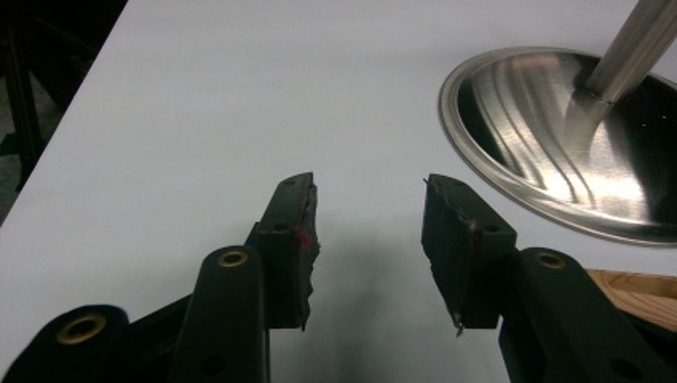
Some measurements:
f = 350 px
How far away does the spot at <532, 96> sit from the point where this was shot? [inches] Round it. That's 7 in.
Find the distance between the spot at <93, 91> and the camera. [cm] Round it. About 19 cm from the camera.
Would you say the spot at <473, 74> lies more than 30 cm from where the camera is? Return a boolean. False
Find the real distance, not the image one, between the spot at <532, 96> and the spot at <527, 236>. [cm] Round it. It comes to 9 cm.
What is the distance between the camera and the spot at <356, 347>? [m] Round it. Depth: 0.11 m.
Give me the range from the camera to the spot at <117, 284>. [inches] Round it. The spot at <117, 284> sits about 5 in away.
